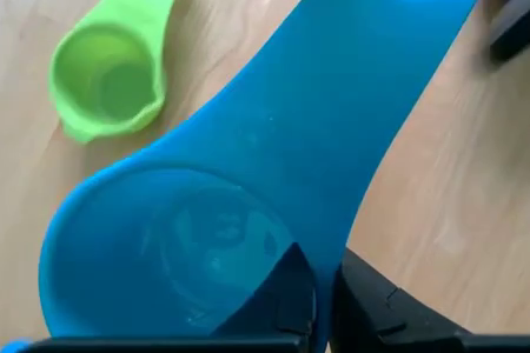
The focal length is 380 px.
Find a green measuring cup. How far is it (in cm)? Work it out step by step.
Position in the image: (106, 72)
Endpoints: (56, 49), (162, 65)
Size in pixels = √((162 − 56)² + (65 − 49)²) = 107 px
True size ≈ 6.4 cm
Distance = focal length × true size ÷ size in pixels = 380 × 6.4 ÷ 107 = 22.7 cm
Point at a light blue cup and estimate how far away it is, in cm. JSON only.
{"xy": [173, 230], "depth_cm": 11.8}
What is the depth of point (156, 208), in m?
0.112
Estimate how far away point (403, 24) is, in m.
0.080
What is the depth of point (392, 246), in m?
0.253
